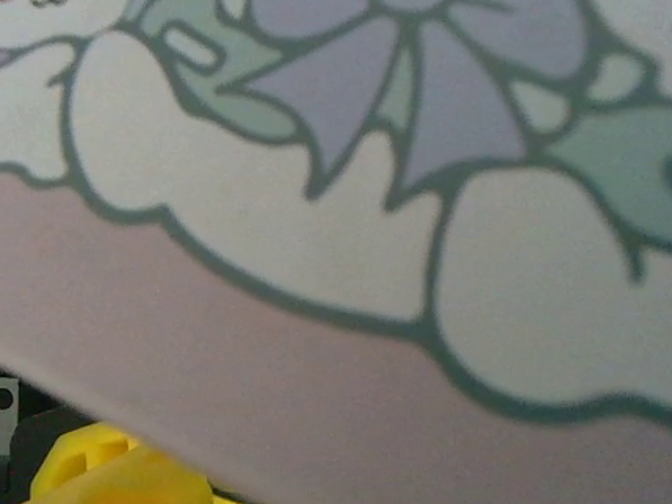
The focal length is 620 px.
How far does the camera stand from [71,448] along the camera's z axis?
12.9cm

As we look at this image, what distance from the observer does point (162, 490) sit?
0.070m

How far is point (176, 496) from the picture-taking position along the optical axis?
0.229ft

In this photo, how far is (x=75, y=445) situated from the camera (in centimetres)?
12.9
